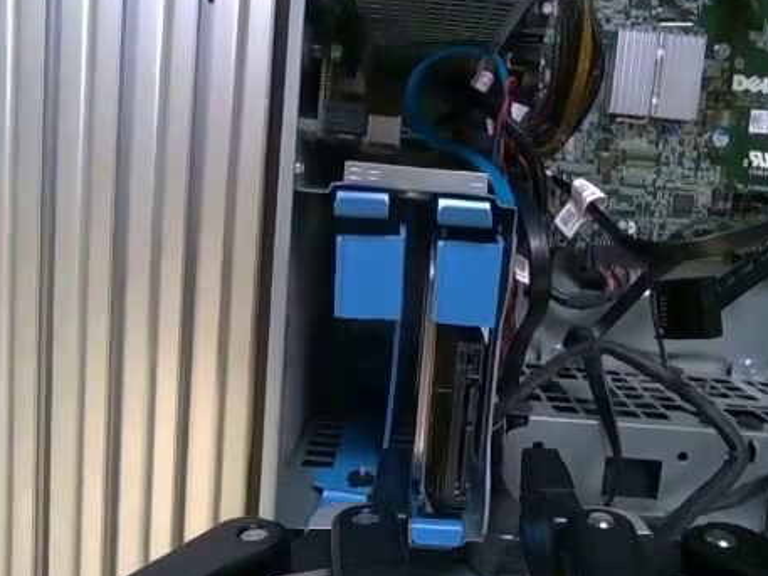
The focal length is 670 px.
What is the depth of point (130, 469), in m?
0.371
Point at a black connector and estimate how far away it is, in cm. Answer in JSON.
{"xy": [686, 301], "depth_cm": 15.1}
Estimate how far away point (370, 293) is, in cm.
20.5
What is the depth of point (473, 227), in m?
0.208
